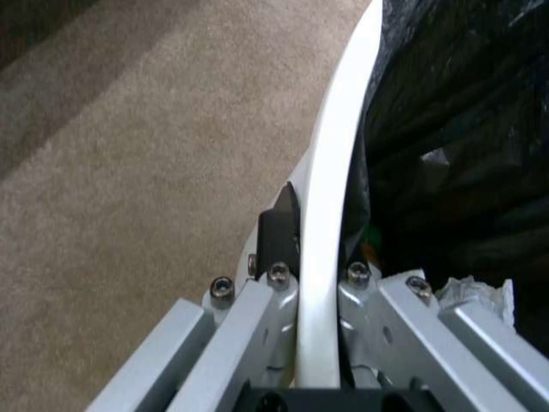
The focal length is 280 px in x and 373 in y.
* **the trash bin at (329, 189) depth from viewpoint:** 8.4 centimetres
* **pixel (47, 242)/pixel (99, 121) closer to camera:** pixel (47, 242)
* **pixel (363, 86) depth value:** 9.2 centimetres
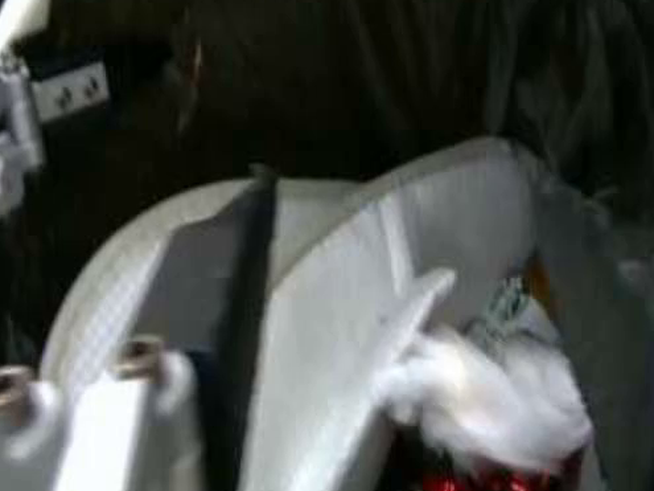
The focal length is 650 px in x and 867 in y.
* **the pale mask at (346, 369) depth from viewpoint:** 26.2 centimetres
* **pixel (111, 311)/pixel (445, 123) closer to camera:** pixel (111, 311)
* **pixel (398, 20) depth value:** 25.8 centimetres
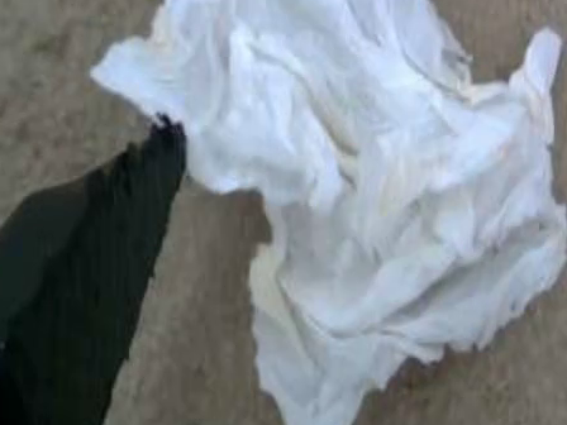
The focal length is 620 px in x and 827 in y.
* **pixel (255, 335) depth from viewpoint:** 14.8 centimetres
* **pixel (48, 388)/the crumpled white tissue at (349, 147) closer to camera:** pixel (48, 388)
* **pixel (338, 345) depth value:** 14.1 centimetres
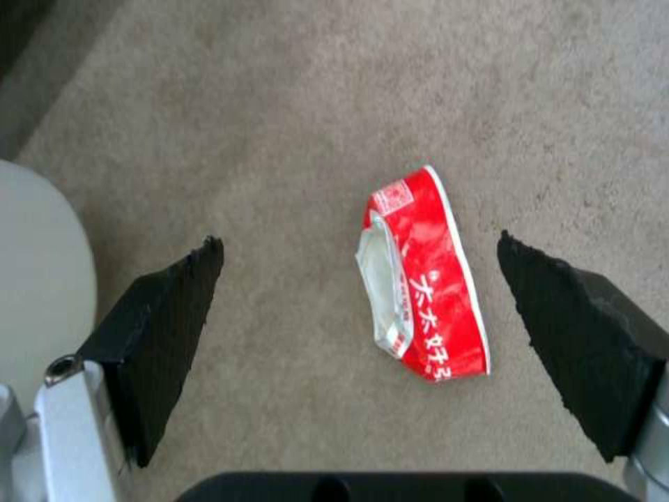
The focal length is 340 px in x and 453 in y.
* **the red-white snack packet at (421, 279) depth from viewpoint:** 33.3 centimetres
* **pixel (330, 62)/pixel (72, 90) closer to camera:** pixel (330, 62)
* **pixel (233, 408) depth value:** 37.7 centimetres
